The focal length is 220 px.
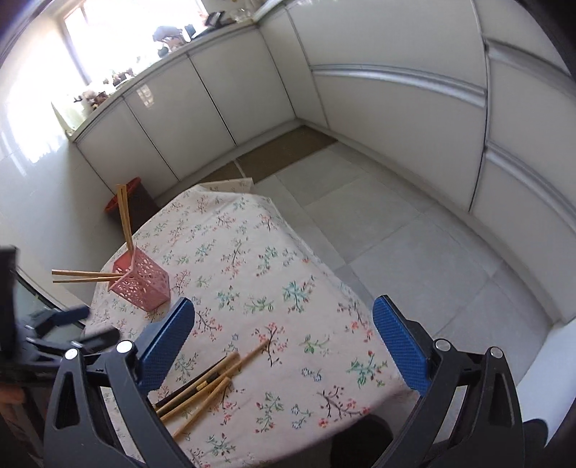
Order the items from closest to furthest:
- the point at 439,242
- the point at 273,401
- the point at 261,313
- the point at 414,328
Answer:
the point at 414,328
the point at 273,401
the point at 261,313
the point at 439,242

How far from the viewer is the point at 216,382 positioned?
9.14 inches

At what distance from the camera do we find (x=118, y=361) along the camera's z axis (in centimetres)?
5.2

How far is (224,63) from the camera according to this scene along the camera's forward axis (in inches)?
33.94

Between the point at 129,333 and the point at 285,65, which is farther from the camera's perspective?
the point at 285,65

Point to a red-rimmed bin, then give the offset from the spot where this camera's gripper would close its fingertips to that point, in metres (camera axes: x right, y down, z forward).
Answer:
[138,201], offset (-0.727, -0.220, 0.797)

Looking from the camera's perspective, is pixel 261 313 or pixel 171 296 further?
pixel 171 296

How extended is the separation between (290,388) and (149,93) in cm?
129.6

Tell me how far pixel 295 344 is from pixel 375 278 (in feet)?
1.19

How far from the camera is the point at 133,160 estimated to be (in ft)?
3.24

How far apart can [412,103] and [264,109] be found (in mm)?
921

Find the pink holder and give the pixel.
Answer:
(140, 284)

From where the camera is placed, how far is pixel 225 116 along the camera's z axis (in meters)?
1.06

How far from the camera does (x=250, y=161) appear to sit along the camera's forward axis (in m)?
1.19

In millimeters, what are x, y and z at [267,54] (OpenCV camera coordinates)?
(-91, -995, 899)

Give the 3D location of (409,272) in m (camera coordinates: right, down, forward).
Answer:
(0.319, 0.087, 0.500)

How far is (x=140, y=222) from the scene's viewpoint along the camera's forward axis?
3.196ft

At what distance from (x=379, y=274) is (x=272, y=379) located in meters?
0.41

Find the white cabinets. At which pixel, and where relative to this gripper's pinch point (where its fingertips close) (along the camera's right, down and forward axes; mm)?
(202,100), offset (-437, -764, 827)

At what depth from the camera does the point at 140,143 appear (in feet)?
3.11
